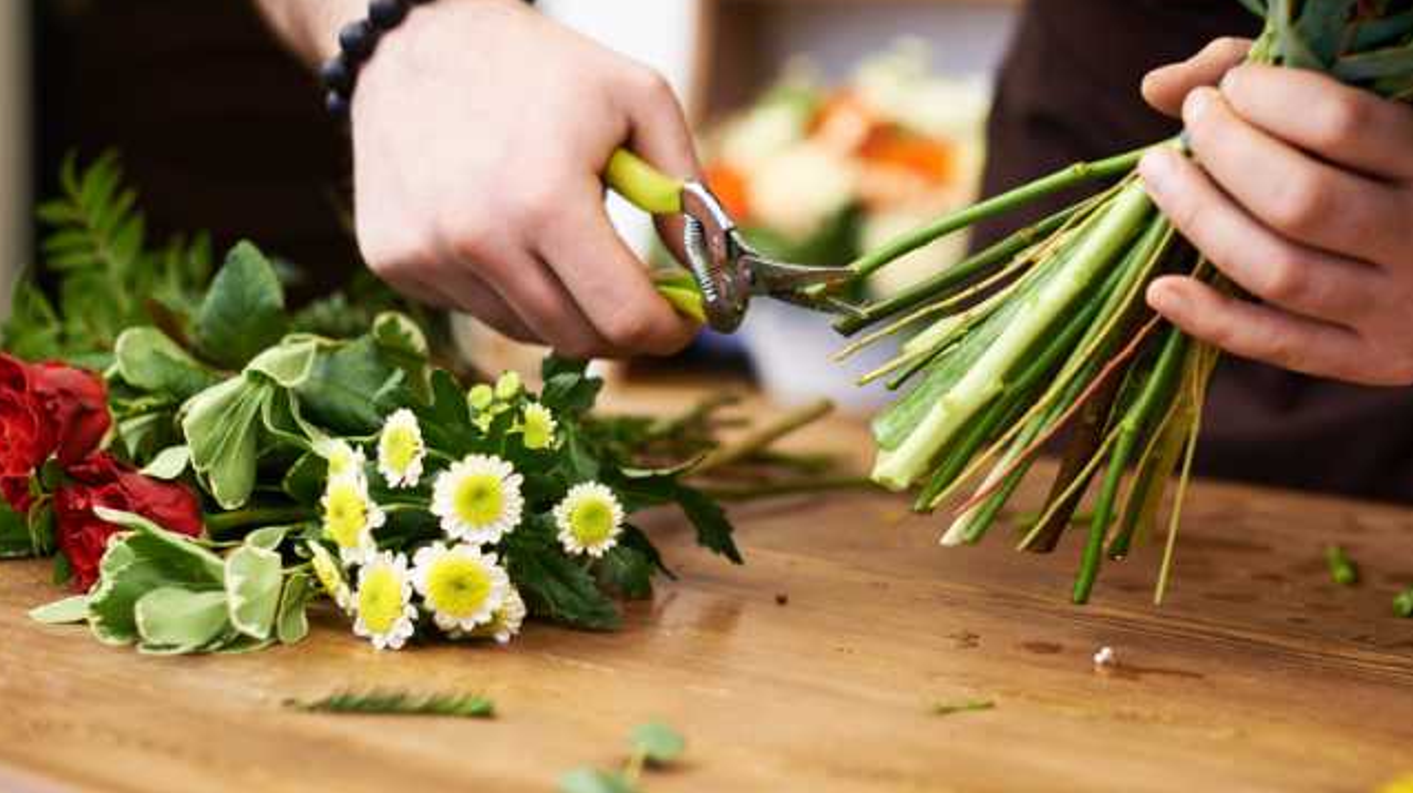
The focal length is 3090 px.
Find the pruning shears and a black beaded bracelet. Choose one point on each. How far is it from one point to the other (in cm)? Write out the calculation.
Pruning shears: at (720, 251), depth ≈ 107.3 cm
Black beaded bracelet: at (404, 5), depth ≈ 114.2 cm
Gap across the image ≈ 15.1 cm
Depth gap = 114.2 - 107.3 = 6.9 cm
Total distance = √(gap across the image² + depth gap²) = √(15.1² + 6.9²) = 16.6 cm
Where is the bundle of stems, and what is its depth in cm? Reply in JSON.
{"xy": [1046, 368], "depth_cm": 102.1}
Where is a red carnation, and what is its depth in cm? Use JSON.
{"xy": [114, 499], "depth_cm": 102.9}
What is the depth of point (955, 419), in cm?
101.5
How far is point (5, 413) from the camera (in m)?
1.055
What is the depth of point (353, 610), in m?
0.984
